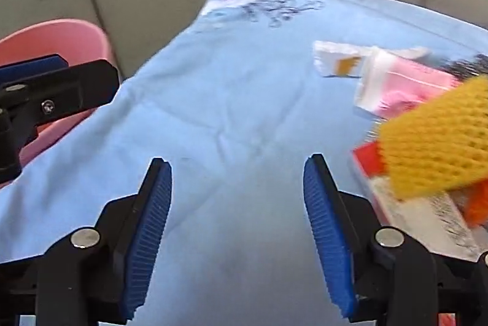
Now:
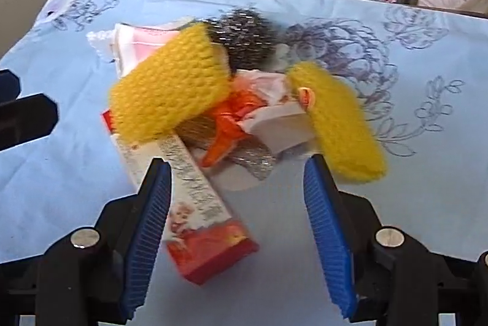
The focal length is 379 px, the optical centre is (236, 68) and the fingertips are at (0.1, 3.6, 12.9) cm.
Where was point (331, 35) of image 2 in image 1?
out of view
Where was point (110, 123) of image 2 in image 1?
[366, 164]
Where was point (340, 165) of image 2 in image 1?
out of view
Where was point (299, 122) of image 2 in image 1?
out of view
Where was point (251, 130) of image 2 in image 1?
out of view
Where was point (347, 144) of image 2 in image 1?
out of view
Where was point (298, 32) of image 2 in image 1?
out of view
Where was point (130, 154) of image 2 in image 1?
[396, 207]
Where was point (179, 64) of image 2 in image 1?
[470, 119]
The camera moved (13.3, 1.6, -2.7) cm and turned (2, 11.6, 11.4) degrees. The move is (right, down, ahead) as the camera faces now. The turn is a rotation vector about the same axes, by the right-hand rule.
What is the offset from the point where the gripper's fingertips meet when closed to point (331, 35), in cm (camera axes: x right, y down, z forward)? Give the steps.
In image 1: out of view, so can't triangulate
Depth by eye ≈ 31.2 cm
Right of the camera ≈ 8.1 cm
Down from the camera ≈ -2.8 cm
From the fingertips = (right, down, depth) - fingertips = (8.1, -2.8, 31.2) - (0.1, 3.6, 12.9) = (8.0, -6.4, 18.3) cm
Between the fingers? no
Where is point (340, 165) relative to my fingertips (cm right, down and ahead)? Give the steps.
In image 1: out of view, so can't triangulate
Depth by eye ≈ 20.6 cm
Right of the camera ≈ 6.0 cm
Down from the camera ≈ 5.5 cm
From the fingertips = (right, down, depth) - fingertips = (6.0, 5.5, 20.6) - (0.1, 3.6, 12.9) = (5.9, 1.9, 7.7) cm
Between the fingers? no
